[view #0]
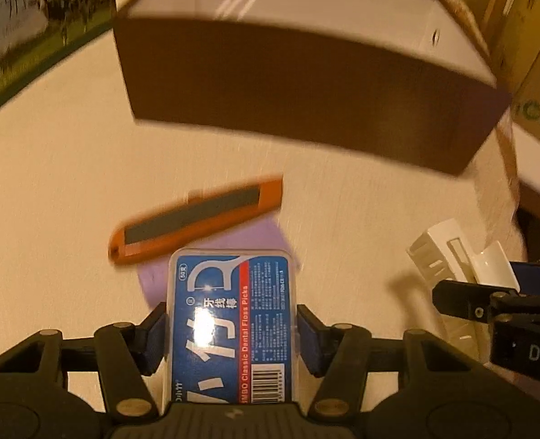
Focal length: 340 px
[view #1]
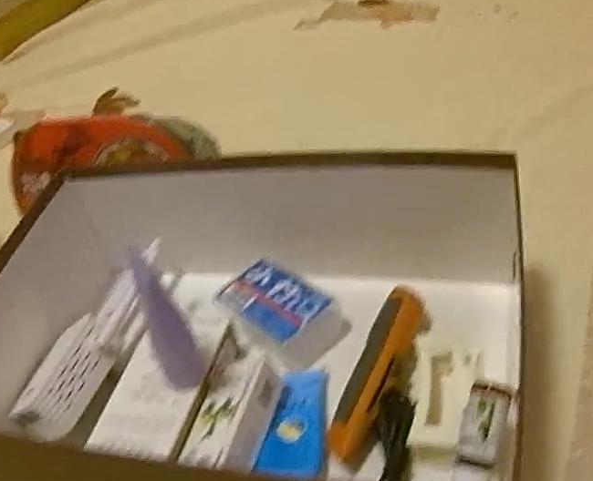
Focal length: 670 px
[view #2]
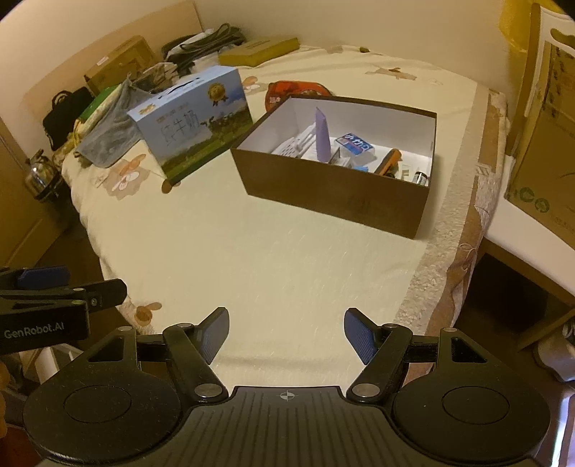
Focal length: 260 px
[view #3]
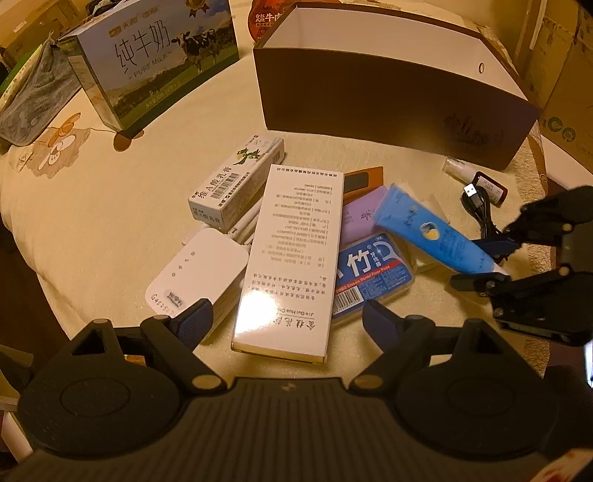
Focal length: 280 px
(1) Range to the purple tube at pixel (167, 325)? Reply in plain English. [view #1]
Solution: Maybe 38.8 cm.
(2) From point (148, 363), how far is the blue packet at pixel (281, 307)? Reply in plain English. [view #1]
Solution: roughly 9.9 cm
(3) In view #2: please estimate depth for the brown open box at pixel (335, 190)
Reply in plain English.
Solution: The brown open box at pixel (335, 190) sits about 41.4 cm away.
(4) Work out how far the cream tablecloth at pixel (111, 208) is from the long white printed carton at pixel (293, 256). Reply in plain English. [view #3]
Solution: Around 26.8 cm, point to point.
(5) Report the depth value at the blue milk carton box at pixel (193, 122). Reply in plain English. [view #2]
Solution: 55.4 cm from the camera.
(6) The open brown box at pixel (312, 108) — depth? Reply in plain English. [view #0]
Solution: It's 27.4 cm away.
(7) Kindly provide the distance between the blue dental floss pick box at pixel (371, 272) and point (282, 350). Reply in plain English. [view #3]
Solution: It comes to 9.6 cm.
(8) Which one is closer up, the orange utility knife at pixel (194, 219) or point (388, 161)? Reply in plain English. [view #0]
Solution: The closer one is the orange utility knife at pixel (194, 219).
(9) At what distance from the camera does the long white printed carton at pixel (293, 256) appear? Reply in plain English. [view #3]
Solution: 18.2 cm.
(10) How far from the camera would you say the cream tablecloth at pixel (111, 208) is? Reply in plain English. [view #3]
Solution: That's 30.6 cm.
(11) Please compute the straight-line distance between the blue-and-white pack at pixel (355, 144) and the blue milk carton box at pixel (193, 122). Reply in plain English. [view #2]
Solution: Approximately 37.3 cm.
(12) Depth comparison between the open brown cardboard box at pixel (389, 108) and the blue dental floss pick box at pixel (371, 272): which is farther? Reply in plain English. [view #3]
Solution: The open brown cardboard box, I'd say.
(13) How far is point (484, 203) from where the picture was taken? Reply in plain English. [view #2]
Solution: Around 42.0 cm.
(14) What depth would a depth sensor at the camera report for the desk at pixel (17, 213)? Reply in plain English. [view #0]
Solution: Roughly 23.9 cm from the viewpoint.
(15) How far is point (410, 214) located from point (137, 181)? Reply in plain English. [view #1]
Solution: Estimated: 20.2 cm.
